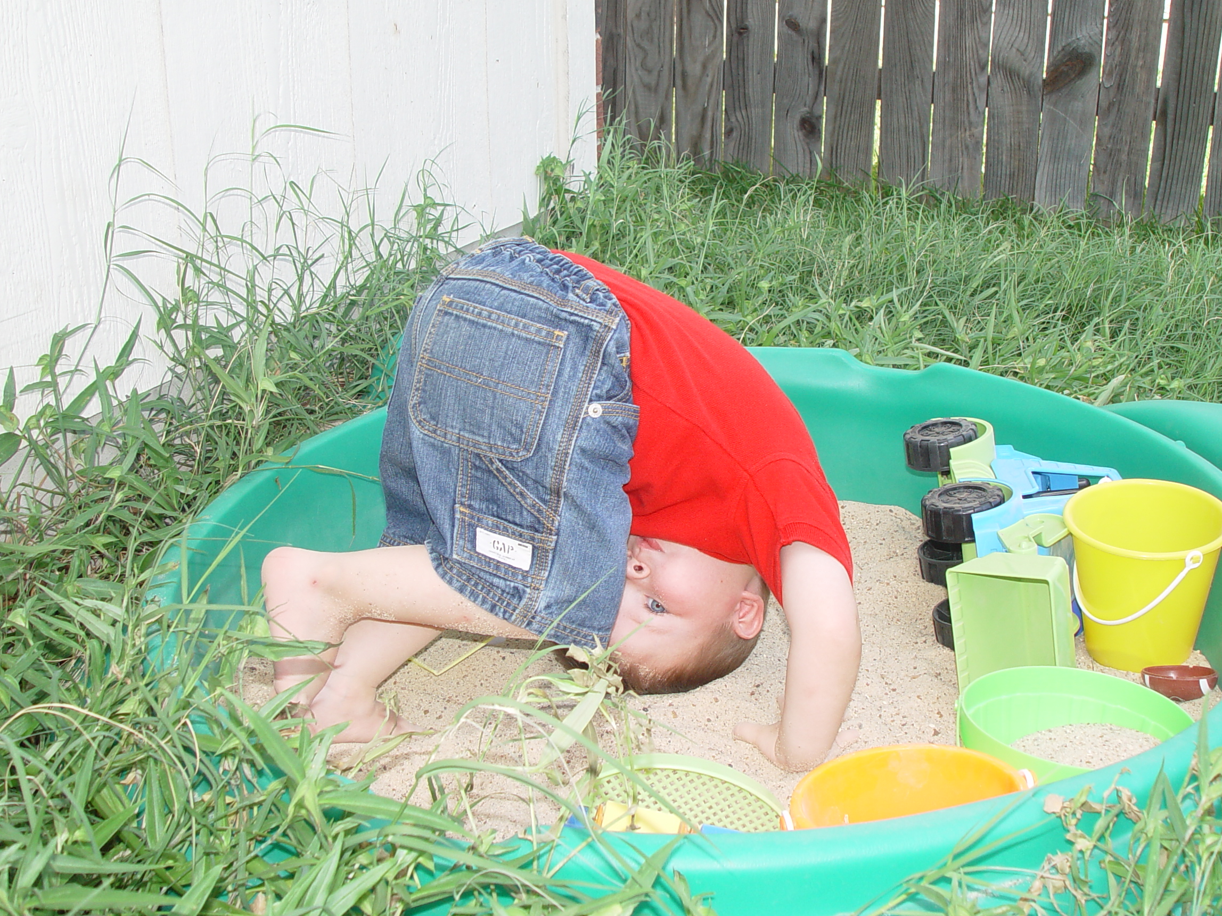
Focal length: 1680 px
[request] Is the yellow bucket seen at (x=1145, y=567)'s width under 0.2 m?
[reply] yep
[request] From where this photo was taken, how far away is the green bucket seen at (x=1057, y=708) (m)?
[reply] approx. 1.6 m
[request] Can you tell how far the orange bucket seen at (x=899, y=784) is from the camera (m)?
[reply] approx. 1.5 m
